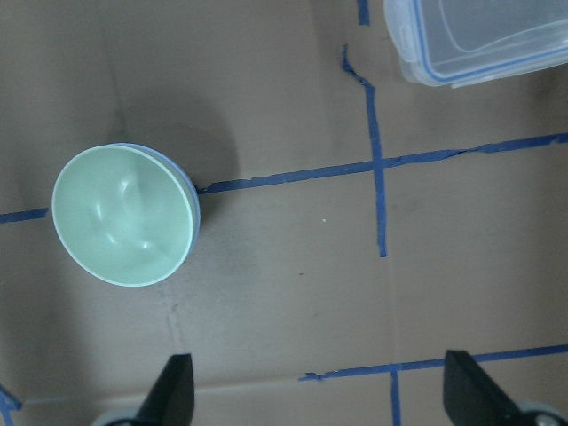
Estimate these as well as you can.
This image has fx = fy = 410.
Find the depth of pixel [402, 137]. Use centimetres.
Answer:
From where the picture was taken, pixel [402, 137] is about 41.0 centimetres away.
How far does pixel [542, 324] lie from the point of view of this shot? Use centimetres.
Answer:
The distance between the lens and pixel [542, 324] is 45.2 centimetres.
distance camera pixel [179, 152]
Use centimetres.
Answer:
The scene depth at pixel [179, 152] is 42.4 centimetres.
